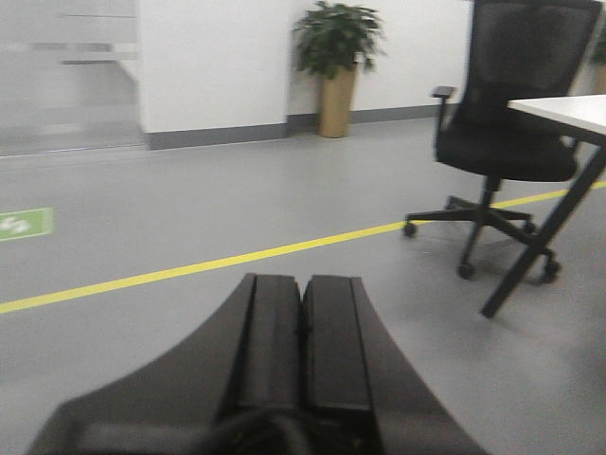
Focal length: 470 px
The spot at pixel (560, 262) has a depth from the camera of 2.00 metres.
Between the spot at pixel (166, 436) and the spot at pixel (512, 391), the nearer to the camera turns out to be the spot at pixel (166, 436).
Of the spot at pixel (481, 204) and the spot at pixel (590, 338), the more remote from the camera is the spot at pixel (481, 204).
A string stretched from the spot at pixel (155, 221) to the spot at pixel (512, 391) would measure 1.53 metres.
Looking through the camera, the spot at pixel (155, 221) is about 2.11 metres away.
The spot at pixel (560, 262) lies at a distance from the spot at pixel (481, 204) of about 0.40 metres.
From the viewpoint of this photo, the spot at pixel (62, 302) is 1.53 metres away.
